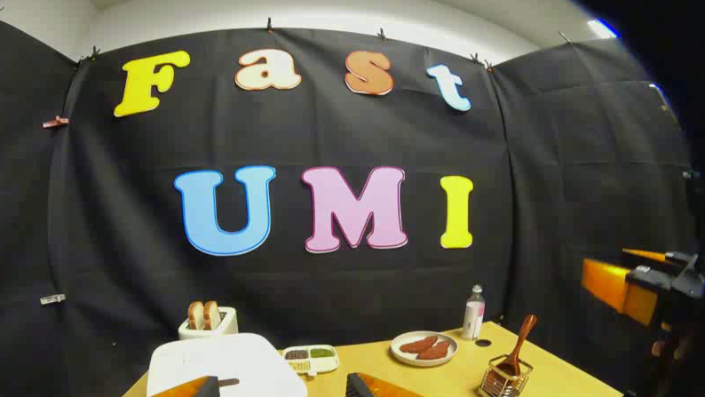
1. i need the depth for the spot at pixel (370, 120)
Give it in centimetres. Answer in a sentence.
The depth is 99.1cm.
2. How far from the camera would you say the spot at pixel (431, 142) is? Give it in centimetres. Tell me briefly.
Around 104.7cm.
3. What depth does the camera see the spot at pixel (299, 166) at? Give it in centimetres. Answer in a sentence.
Its depth is about 89.4cm.
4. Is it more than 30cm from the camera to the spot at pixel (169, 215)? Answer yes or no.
Yes
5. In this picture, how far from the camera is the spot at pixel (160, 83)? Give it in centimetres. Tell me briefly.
Approximately 78.4cm.
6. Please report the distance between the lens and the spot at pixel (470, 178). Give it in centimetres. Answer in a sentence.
The spot at pixel (470, 178) sits about 106.4cm away.
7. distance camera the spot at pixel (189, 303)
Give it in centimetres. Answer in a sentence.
I'd say 71.5cm.
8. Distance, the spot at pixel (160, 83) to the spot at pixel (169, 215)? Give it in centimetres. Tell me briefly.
approx 56.7cm
